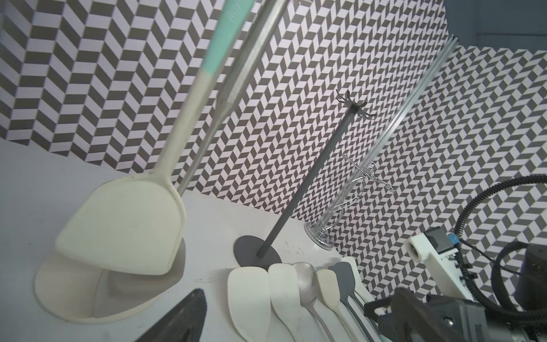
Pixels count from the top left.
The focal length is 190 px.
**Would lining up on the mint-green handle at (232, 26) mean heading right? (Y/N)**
N

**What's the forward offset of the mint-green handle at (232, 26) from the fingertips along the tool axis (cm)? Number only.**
13.8

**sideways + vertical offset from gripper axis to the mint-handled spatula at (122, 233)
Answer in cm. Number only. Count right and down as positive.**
-17.3, 4.3

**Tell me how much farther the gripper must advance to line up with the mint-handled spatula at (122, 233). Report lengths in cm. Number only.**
9.2

